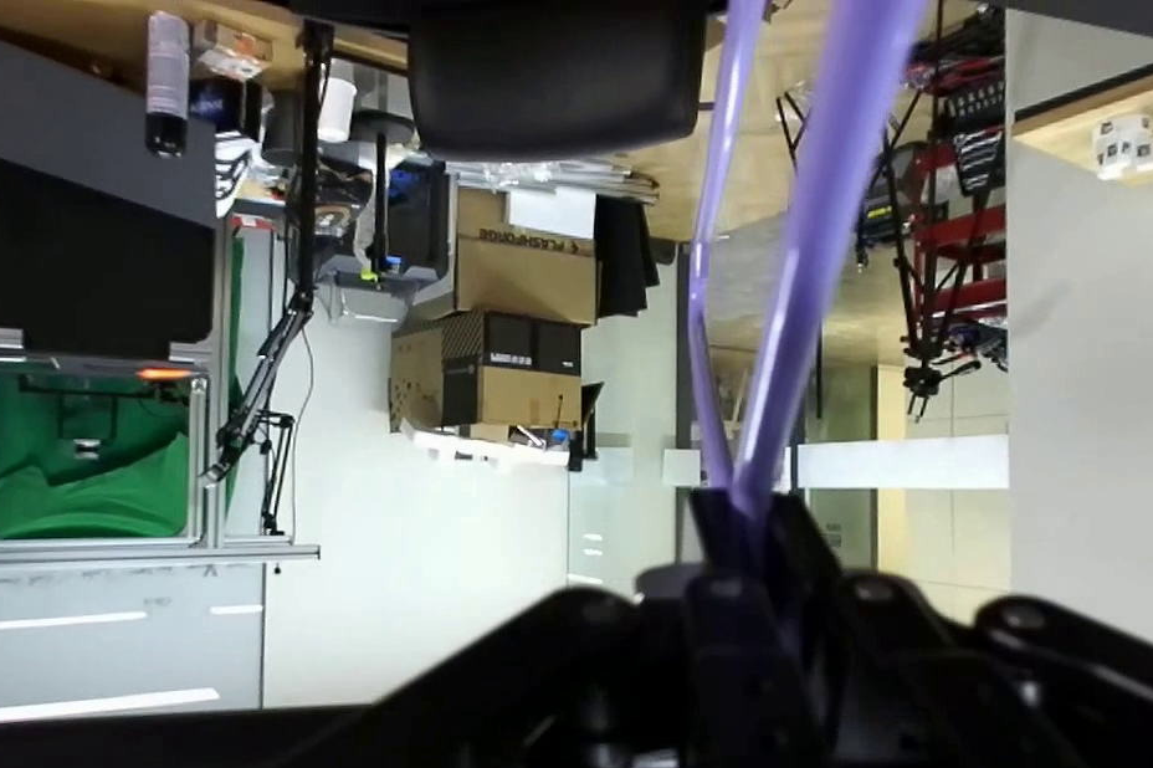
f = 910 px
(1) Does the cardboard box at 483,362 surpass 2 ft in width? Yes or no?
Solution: no
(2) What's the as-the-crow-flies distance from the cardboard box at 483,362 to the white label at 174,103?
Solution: 7.9 ft
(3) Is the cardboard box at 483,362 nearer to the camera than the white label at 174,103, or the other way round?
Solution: the white label
